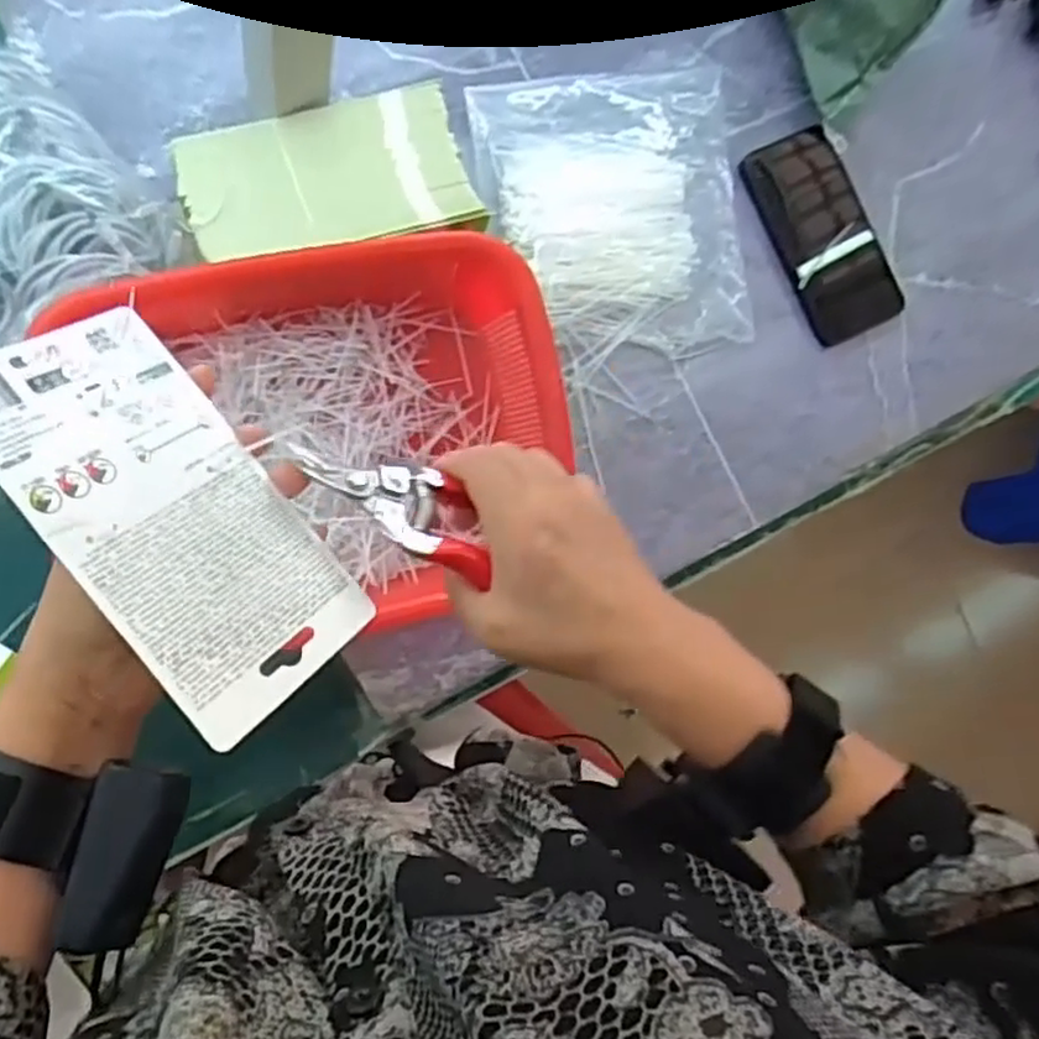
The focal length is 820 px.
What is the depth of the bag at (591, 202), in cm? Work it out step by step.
Opposite edges: (545, 80), (582, 375)
Actual size ~ 23.4 cm
Size in the image = sqrt((582 - 545)**2 + (375 - 80)**2) = 297 px
Depth = focal length * actual size / size in the image = 820 * 23.4 / 297 = 64.6 cm
